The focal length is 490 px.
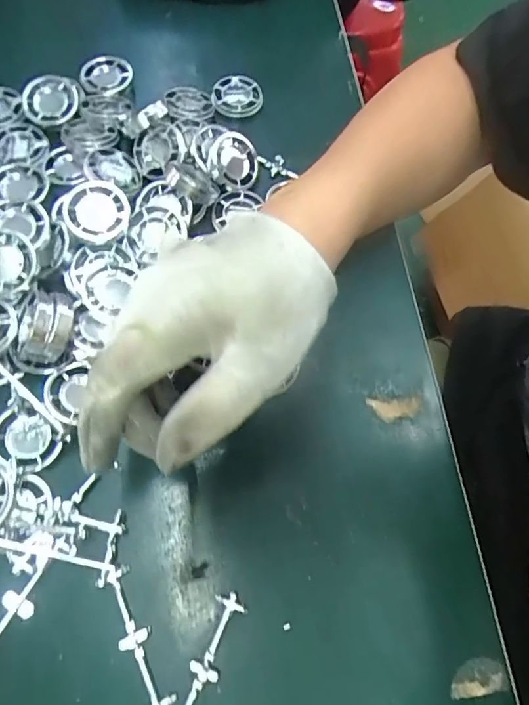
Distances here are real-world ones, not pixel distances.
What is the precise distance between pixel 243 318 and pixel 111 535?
0.461 feet

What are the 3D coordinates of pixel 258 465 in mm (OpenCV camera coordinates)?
(-4, 66, 284)

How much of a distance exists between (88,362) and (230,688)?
0.188m

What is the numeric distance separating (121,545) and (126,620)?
0.118 feet

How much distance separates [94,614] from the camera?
0.811 ft

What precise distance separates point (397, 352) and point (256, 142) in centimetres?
44.3

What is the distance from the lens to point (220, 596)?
25.4cm

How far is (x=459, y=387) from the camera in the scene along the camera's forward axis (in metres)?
0.395

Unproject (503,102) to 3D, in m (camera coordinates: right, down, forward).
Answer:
(0.155, -0.163, 0.317)

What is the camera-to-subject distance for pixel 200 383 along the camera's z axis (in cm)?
20.5

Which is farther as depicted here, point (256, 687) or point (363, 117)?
point (363, 117)

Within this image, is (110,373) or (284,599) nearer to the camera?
(110,373)

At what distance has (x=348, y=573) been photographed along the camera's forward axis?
10.41 inches

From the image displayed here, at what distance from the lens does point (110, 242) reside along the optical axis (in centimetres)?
30.6

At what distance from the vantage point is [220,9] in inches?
16.96

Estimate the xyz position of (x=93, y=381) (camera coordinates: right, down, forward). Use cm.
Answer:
(-6.7, 1.1, 19.1)

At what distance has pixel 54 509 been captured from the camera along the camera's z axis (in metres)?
0.252

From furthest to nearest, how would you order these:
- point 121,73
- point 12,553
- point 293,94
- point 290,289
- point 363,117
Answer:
point 293,94
point 121,73
point 363,117
point 12,553
point 290,289

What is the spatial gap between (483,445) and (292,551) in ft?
0.577

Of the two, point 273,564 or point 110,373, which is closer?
point 110,373

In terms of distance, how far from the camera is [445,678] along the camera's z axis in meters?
0.251

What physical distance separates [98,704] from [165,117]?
35.5cm

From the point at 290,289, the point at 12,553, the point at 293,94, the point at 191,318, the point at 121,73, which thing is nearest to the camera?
the point at 191,318
